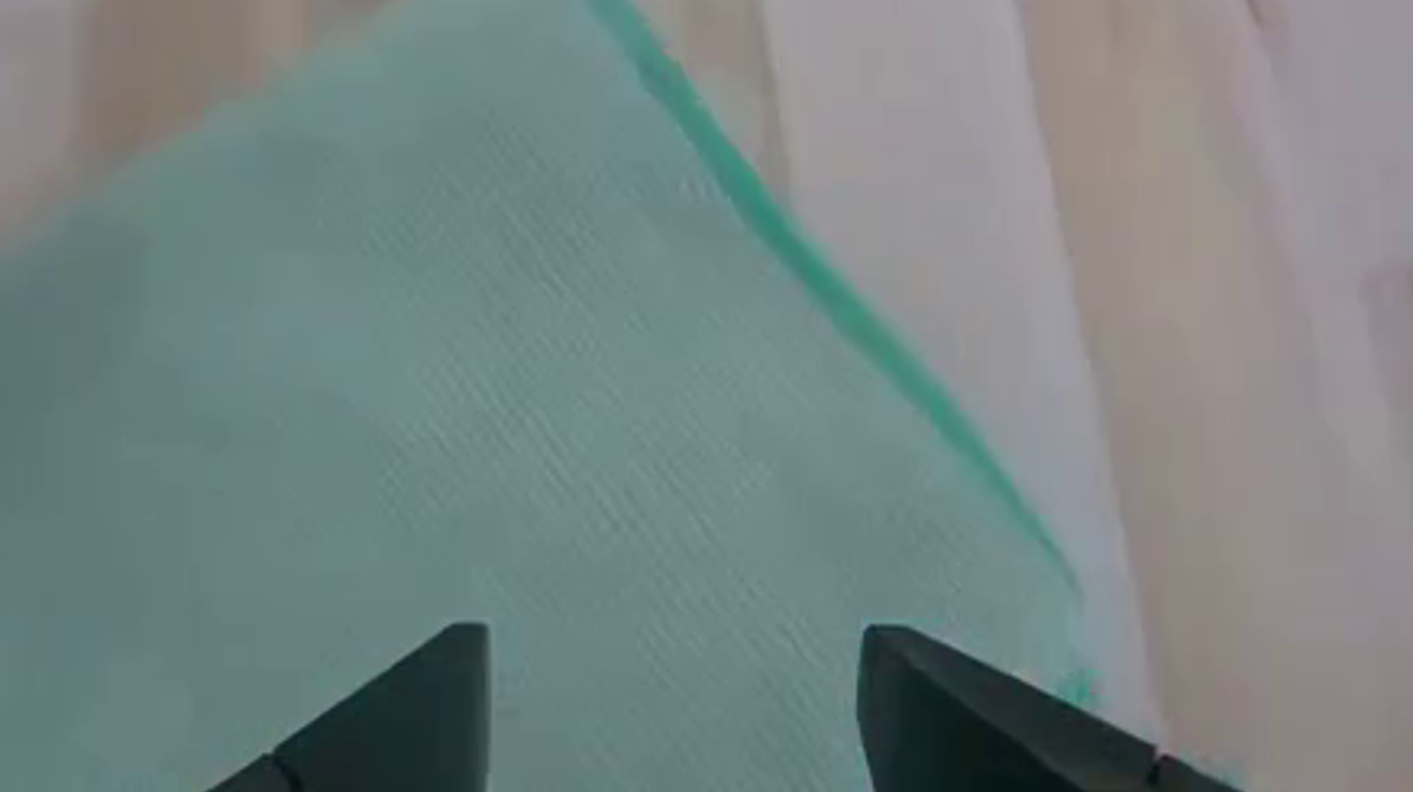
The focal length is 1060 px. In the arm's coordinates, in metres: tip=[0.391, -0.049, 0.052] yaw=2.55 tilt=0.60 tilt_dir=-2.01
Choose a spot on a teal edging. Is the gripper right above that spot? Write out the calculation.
Teal edging: pixel (855, 318)
Where the gripper would land: (684, 689)
Gap right in the picture ≈ 0.030 m
Gap up in the picture ≈ 0.061 m
Picture right, in the arm's axes = (cos(yaw), sin(yaw)) = (cos(2.55), sin(2.55)) = (-0.830, 0.558)
Picture up, in the arm's axes = (-sin(yaw), cos(yaw)) = (-0.558, -0.830)
Move = gap right * picture right + gap up * picture up = 0.030 * (-0.830, 0.558) + 0.061 * (-0.558, -0.830) = (-0.059, -0.034) m
Target = tip + move = (0.391, -0.049) + (-0.059, -0.034) = (0.332, -0.083) m
Distance to move = sqrt((-0.059)^2 + (-0.034)^2) = 0.068 m
Lined up (within 0.02 m)? 0.068 >= 0.02, so no
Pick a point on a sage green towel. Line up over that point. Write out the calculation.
Sage green towel: pixel (431, 363)
Where the gripper would land: (684, 689)
Gap right in the picture ≈ -0.043 m
Gap up in the picture ≈ 0.057 m
Picture right, in the arm's axes = (cos(yaw), sin(yaw)) = (cos(2.55), sin(2.55)) = (-0.830, 0.558)
Picture up, in the arm's axes = (-sin(yaw), cos(yaw)) = (-0.558, -0.830)
Move = gap right * picture right + gap up * picture up = -0.043 * (-0.830, 0.558) + 0.057 * (-0.558, -0.830) = (0.004, -0.071) m
Target = tip + move = (0.391, -0.049) + (0.004, -0.071) = (0.395, -0.120) m
Distance to move = sqrt(0.004^2 + (-0.071)^2) = 0.071 m
Lined up already (within 0.02 m)? 0.071 >= 0.02, so no
